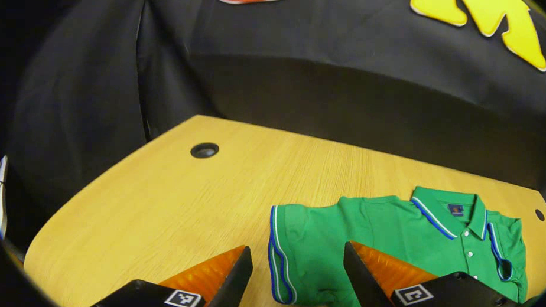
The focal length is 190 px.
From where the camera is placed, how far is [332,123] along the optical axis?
0.298 m

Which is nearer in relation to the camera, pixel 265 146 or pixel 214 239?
pixel 214 239

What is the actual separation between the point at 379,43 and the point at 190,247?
1.242 feet

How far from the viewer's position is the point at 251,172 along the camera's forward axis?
276 millimetres

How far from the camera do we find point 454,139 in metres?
0.211

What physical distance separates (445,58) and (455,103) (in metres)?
0.082

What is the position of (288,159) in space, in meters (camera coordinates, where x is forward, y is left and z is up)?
(0.295, -0.023, -0.011)

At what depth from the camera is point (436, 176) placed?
0.786 feet

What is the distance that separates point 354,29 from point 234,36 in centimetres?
20.1

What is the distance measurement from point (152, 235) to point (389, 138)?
38.5 cm

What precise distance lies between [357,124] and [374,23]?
18.6 centimetres

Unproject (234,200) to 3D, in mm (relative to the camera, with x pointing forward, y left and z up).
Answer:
(235, 50, -69)

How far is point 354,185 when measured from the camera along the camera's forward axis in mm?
247

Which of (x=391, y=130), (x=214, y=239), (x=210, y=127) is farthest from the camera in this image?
(x=210, y=127)

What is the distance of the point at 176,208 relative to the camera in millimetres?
221

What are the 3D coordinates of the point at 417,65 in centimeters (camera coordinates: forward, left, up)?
(18.3, -20.0, 14.4)

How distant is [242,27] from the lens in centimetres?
25.4

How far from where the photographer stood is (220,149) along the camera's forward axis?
1.044 ft

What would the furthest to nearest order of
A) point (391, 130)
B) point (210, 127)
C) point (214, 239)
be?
point (210, 127) > point (391, 130) > point (214, 239)

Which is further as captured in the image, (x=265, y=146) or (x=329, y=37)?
(x=265, y=146)

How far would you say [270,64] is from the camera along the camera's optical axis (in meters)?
0.278

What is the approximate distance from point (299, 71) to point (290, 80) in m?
0.023

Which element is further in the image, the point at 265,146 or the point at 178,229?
the point at 265,146
